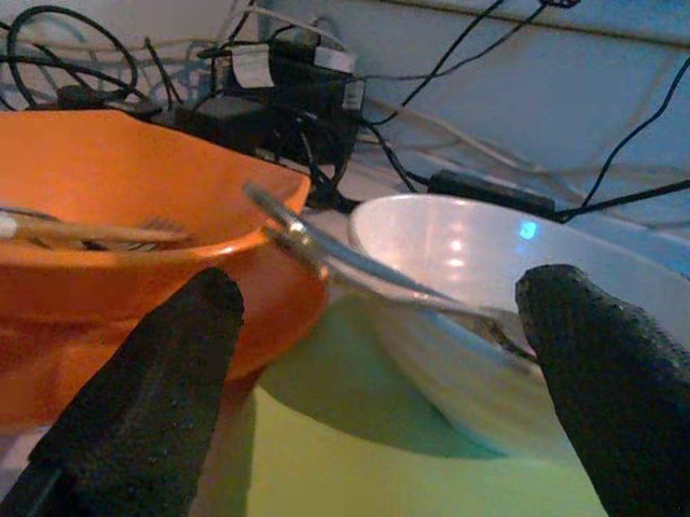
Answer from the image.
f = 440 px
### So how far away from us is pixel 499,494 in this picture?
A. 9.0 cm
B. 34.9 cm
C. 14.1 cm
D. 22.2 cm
C

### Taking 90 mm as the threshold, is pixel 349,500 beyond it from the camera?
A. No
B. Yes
B

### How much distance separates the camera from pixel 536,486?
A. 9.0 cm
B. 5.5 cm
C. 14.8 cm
C

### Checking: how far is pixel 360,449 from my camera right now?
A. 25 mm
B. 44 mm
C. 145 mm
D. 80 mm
C

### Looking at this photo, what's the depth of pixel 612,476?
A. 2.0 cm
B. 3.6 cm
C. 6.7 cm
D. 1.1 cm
C

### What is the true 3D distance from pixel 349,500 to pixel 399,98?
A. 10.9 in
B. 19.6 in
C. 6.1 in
B

